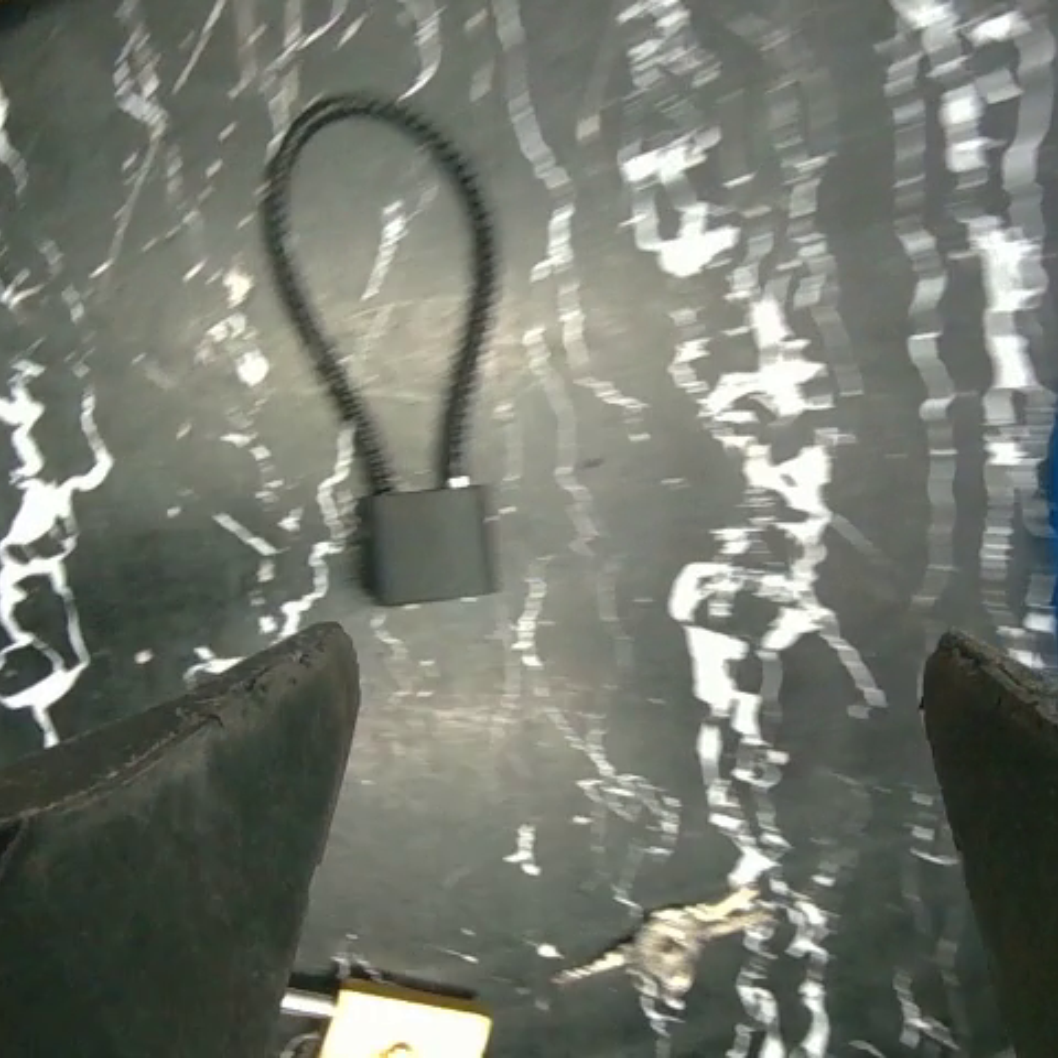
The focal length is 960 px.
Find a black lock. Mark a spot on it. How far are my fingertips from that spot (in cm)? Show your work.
Where the fingertips would meet: pixel (637, 651), depth ≈ 14.9 cm
Black lock: pixel (426, 527), depth ≈ 27.5 cm
Forward = object depth − fingertip depth = 27.5 − 14.9 = 12.6 cm
Right of the fingertips ≈ -6.3 cm
Down from the fingertips ≈ -2.1 cm
Distance = √(forward² + right² + down²) = √(12.6² + (-6.3)² + (-2.1)²) = 14.2 cm
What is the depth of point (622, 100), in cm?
29.1
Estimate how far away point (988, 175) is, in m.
0.346
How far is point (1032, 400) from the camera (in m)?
0.361
